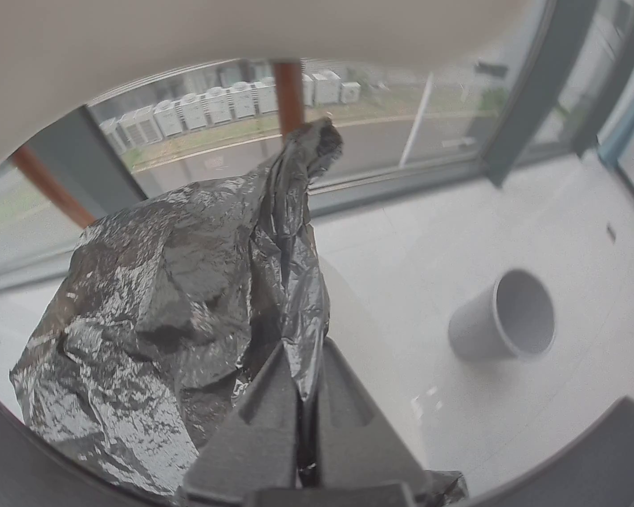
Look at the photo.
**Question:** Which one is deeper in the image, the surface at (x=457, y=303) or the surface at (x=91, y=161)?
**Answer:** I think the surface at (x=457, y=303).

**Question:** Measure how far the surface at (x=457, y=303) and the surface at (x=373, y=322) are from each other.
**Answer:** Roughly 28.6 centimeters in a straight line.

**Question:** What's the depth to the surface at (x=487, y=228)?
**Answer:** Somewhere near 80.0 centimeters.

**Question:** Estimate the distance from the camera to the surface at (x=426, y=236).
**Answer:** Depth: 76.7 centimeters.

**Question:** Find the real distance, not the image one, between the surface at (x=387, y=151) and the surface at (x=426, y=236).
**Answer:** Around 32.2 centimeters, point to point.

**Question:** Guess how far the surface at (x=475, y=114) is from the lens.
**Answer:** Somewhere near 67.2 centimeters.

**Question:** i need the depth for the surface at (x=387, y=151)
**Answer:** Roughly 69.7 centimeters.

